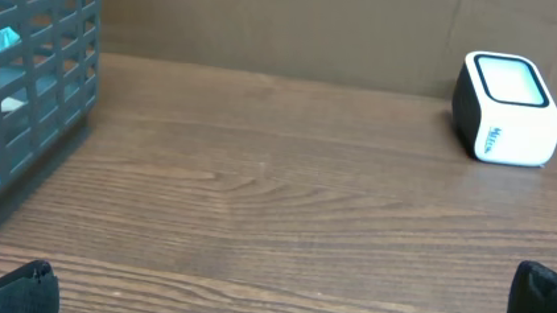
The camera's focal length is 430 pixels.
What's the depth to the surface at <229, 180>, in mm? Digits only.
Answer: 401
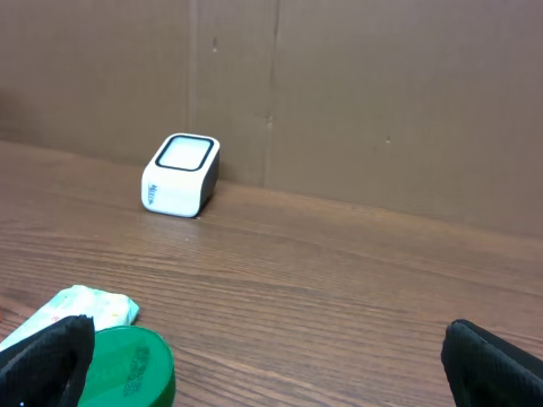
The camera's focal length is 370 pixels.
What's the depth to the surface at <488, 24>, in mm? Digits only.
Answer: 474
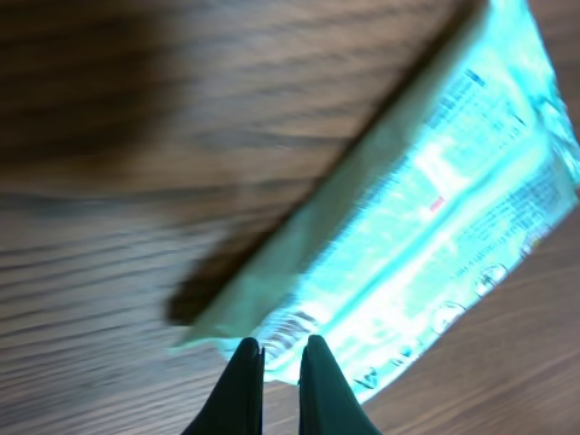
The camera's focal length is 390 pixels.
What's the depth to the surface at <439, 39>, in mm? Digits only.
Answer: 110
